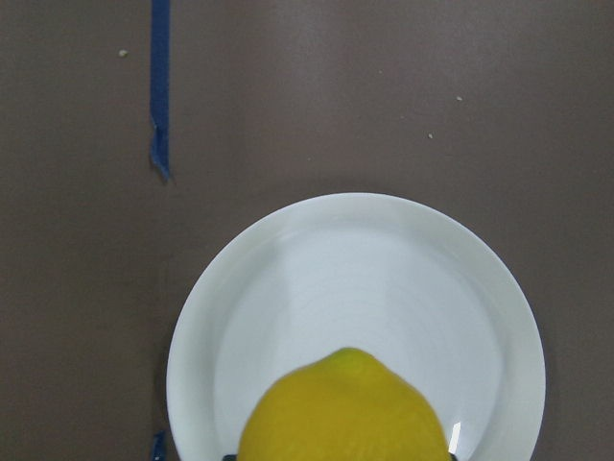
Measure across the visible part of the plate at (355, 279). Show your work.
Actual span ≈ 17.7 cm
Opposite edges: (176, 327), (536, 327)
Span in the image = 536 - 176 = 360 px
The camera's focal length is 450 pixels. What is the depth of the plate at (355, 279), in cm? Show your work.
Depth = focal length * actual span / span in the image = 450 * 17.7 / 360 = 22.1 cm
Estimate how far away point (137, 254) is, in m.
0.229
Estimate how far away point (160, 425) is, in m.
0.224
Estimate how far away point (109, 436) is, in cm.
22.2
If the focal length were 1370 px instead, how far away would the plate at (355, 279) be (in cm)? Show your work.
Depth = focal length * actual span / span in the image = 1370 * 17.7 / 360 = 67.4 cm
